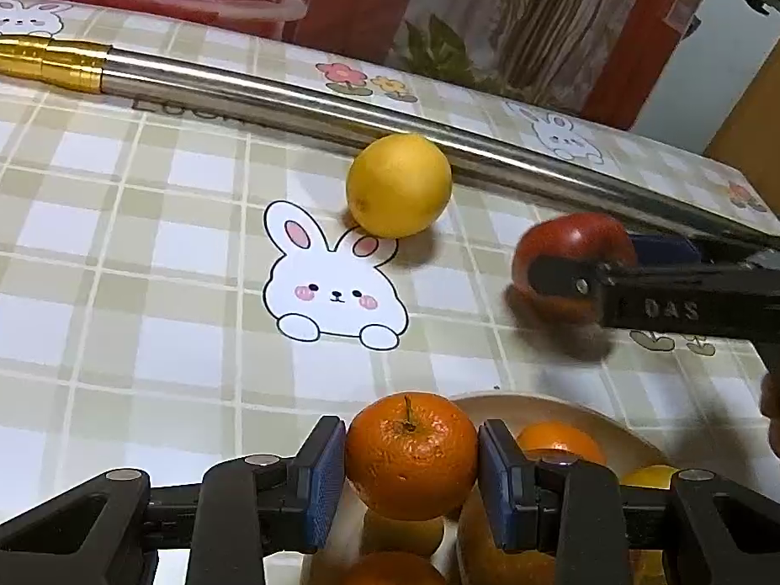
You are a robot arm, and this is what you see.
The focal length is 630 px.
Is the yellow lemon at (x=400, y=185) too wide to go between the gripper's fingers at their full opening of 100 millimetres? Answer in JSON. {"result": false}
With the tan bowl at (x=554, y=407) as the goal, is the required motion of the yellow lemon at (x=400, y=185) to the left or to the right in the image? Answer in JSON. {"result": "right"}
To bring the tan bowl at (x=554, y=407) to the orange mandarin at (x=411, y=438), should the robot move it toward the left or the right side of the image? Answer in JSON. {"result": "left"}
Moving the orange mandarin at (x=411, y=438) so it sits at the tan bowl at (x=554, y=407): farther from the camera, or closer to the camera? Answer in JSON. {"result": "farther"}
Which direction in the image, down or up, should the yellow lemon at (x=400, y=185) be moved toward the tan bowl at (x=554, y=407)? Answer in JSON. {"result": "down"}
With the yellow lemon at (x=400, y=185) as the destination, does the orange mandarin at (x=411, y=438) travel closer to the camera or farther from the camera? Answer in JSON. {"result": "farther"}
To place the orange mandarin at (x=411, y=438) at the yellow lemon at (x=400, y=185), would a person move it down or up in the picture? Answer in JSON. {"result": "up"}
